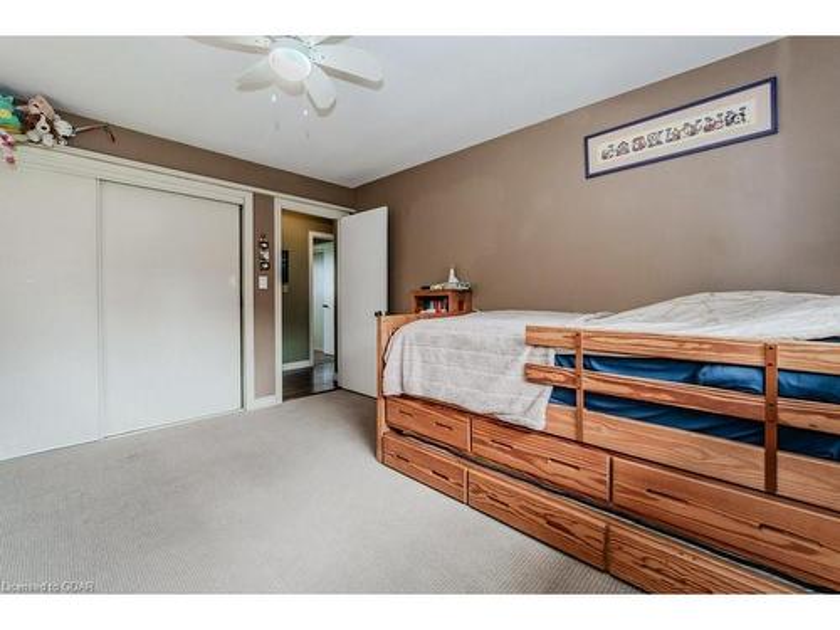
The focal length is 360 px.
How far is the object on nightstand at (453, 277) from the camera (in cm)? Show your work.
Edge pixels: (429, 286), (471, 286)
True span ~ 34.0 cm
Span in the image = 471 - 429 = 42 px
Depth = focal length * true span / span in the image = 360 * 34.0 / 42 = 291.4 cm
